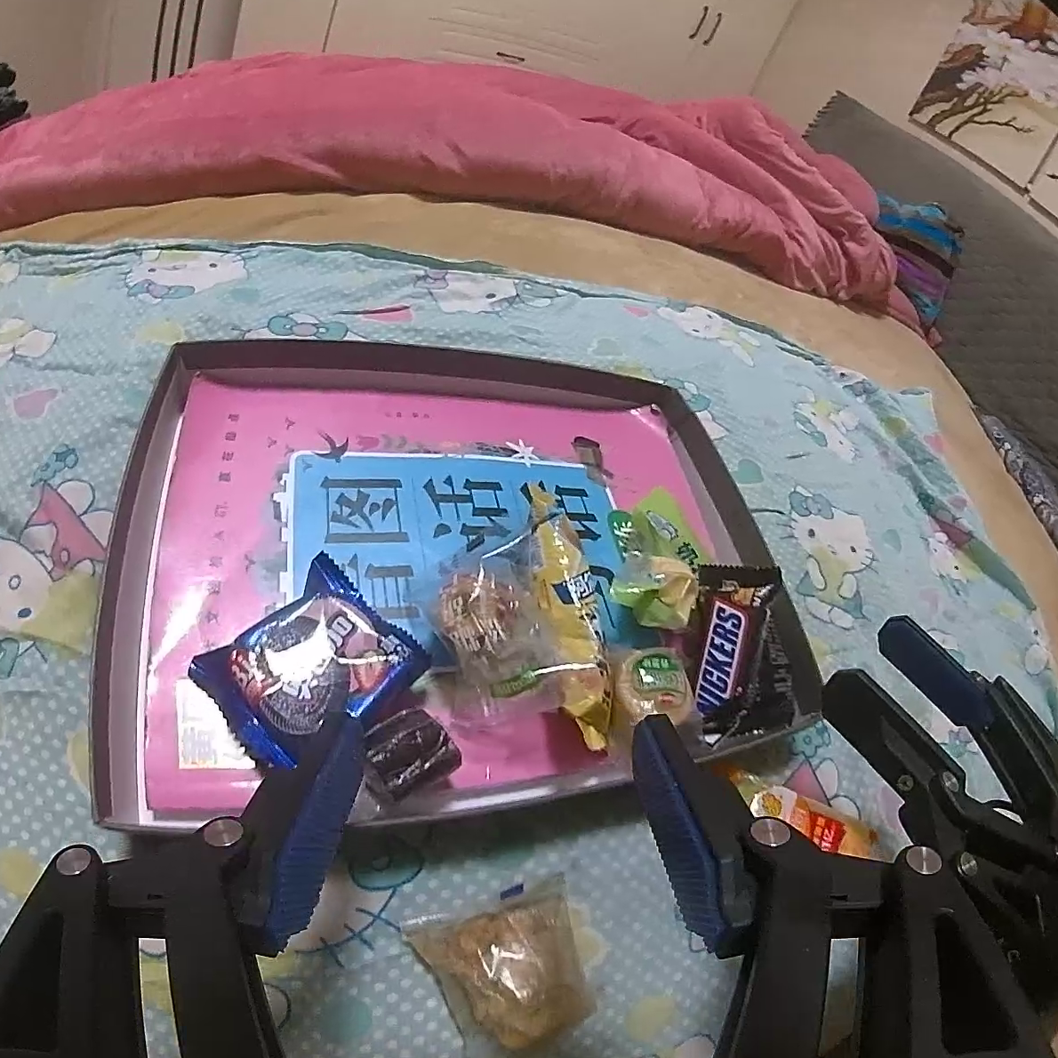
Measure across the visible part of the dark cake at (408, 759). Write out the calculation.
Physical size ≈ 2.4 cm
Opposite edges: (387, 718), (421, 783)
Size in pixels = √((421 - 387)² + (783 - 718)²) = 73 px
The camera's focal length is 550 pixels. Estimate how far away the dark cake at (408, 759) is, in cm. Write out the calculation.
Distance = focal length × physical size / size in pixels = 550 × 2.4 / 73 = 18.1 cm
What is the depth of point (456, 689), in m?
0.207
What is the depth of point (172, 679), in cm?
17.3
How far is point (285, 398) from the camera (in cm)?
25.8
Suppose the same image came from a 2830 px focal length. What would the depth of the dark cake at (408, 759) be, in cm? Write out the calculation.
Distance = focal length × physical size / size in pixels = 2830 × 2.4 / 73 = 93.0 cm
